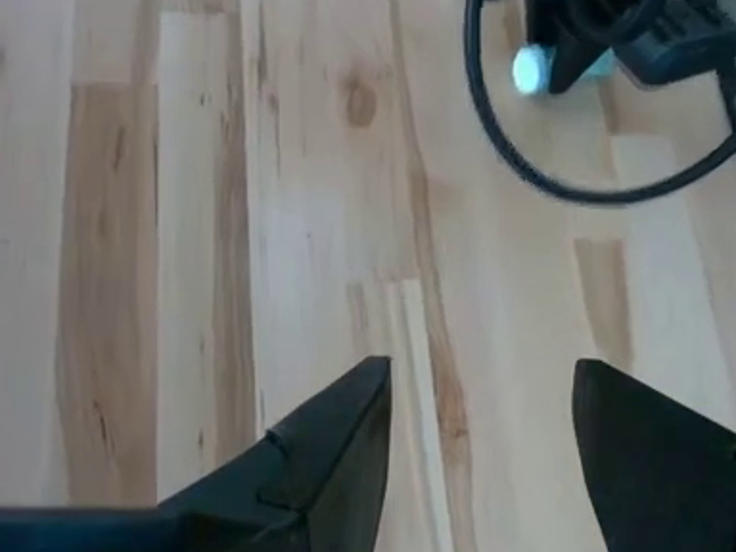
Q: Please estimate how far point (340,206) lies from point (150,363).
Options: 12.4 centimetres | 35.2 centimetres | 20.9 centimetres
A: 12.4 centimetres
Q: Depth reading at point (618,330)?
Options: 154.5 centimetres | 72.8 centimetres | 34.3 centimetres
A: 34.3 centimetres
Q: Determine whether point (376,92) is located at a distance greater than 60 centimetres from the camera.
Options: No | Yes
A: No
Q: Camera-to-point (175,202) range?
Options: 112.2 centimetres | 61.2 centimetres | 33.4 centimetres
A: 33.4 centimetres
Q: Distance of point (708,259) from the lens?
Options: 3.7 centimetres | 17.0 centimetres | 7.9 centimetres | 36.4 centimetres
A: 36.4 centimetres
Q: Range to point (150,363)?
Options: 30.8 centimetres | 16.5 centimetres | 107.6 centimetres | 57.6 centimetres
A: 30.8 centimetres
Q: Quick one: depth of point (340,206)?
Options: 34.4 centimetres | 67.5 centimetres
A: 34.4 centimetres
